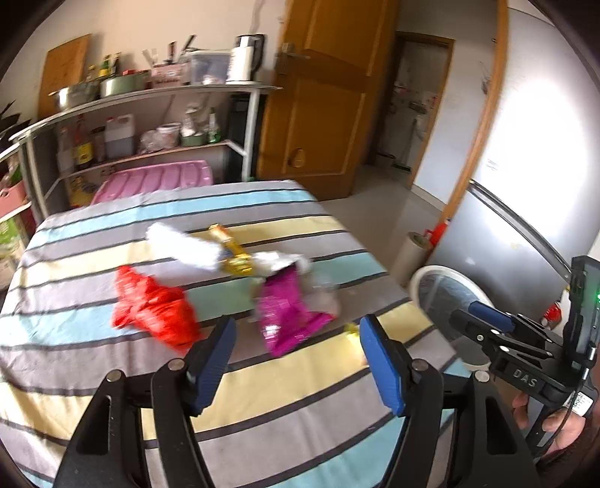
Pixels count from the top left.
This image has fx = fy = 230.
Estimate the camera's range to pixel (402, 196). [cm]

about 211 cm

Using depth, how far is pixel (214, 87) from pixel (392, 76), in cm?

about 250 cm

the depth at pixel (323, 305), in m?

about 0.23 m

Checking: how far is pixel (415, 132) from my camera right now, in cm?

about 288 cm

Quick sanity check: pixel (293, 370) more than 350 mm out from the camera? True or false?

false

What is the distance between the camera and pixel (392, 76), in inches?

about 78 in

